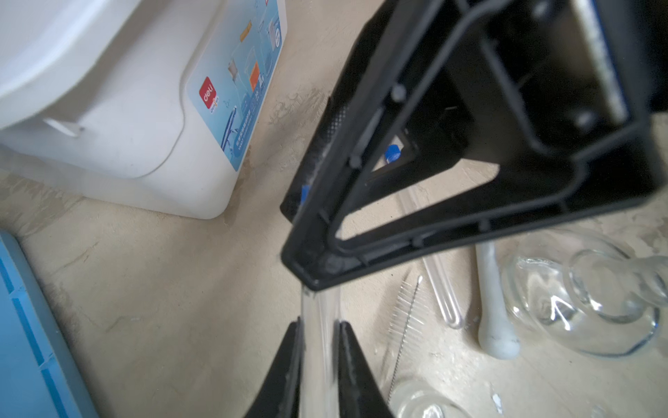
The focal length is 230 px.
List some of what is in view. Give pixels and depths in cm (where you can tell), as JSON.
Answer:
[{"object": "clear test tube", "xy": [320, 307]}, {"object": "white pestle", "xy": [495, 314], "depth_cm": 17.4}]

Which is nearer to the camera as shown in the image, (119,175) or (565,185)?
(565,185)

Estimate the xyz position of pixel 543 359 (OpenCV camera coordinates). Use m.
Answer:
(0.169, 0.112, 0.178)

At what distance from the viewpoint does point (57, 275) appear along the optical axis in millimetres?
226

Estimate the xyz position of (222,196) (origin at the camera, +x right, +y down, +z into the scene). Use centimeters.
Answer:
(-9.1, -0.4, 21.8)

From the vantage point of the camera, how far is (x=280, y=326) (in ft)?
0.648

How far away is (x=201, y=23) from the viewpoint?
146mm

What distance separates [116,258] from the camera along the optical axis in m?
0.228

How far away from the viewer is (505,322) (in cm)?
17.0

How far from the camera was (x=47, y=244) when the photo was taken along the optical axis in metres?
0.238

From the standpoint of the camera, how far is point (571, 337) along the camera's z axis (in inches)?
5.66

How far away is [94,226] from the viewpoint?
24.2cm

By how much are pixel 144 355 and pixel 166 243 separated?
0.292 ft

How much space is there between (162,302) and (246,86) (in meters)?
0.201

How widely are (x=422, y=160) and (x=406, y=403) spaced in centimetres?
16.7

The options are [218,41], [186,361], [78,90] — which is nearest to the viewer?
[78,90]

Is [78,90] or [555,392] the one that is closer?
[78,90]

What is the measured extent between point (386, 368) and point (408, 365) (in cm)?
1.7
